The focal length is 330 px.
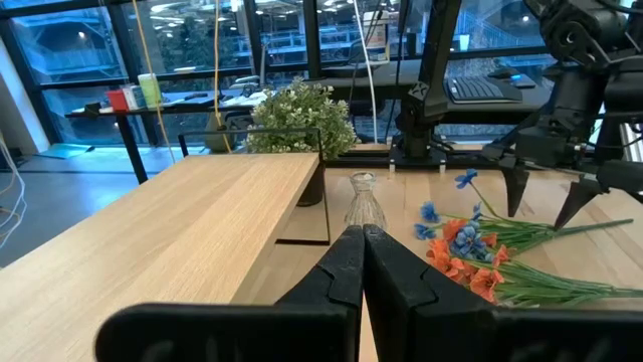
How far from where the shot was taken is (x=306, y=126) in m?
0.510

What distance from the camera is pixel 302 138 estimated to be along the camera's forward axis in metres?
0.508

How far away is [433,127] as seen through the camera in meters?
0.700

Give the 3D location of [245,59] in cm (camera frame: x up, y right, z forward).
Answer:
(115.7, -73.2, 301.5)

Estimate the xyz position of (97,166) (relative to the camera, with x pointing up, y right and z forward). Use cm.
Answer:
(18.8, -237.1, 337.5)

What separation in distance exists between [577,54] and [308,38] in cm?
83.4

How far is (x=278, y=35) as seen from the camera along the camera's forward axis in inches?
113.93

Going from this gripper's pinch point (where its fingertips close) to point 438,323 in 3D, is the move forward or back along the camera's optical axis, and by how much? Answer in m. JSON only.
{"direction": "back", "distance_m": 0.063}

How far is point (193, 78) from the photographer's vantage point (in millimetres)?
3057

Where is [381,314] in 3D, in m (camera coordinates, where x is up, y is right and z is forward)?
(-0.031, 0.014, 0.077)

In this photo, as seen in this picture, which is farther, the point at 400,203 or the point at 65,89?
the point at 65,89

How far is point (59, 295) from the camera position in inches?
8.61

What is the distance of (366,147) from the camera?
0.843 metres

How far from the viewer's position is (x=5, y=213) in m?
2.537

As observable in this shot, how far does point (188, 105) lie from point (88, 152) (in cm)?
271.1

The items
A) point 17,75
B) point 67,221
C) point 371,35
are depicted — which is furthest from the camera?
point 17,75

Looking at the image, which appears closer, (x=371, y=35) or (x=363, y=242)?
(x=363, y=242)

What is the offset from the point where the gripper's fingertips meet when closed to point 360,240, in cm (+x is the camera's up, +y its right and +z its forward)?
(0.3, 0.0, -1.9)

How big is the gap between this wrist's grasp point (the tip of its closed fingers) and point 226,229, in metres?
0.194

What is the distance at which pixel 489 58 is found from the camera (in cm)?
260.5

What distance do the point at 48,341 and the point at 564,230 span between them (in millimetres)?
589

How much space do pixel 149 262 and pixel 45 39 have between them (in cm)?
437.1

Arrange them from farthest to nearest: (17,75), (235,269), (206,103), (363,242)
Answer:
(17,75)
(206,103)
(235,269)
(363,242)

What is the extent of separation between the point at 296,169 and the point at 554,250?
1.206ft

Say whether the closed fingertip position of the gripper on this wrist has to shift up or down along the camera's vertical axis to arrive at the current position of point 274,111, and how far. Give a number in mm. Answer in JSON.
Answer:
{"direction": "up", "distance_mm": 137}

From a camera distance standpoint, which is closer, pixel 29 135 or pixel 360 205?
pixel 360 205

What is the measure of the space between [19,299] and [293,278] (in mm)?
279
